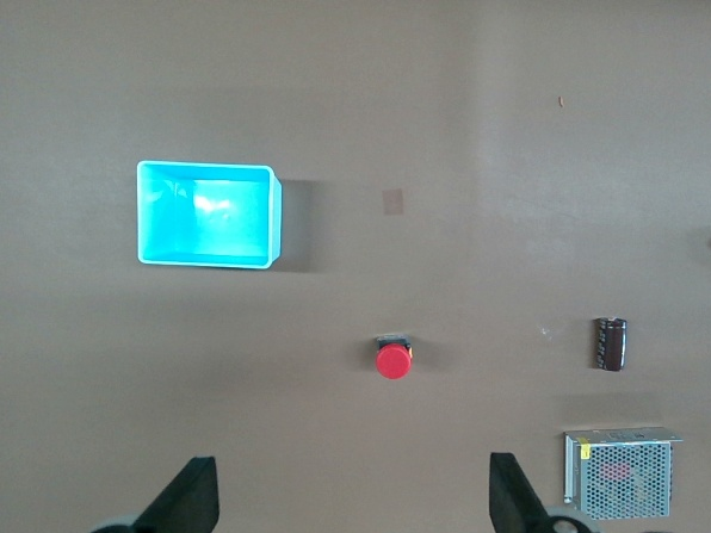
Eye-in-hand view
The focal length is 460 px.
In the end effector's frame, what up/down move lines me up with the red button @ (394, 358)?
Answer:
4.1 centimeters down
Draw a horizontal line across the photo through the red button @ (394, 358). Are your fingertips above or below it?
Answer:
below
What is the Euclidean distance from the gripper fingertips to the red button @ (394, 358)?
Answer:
34.5 centimeters
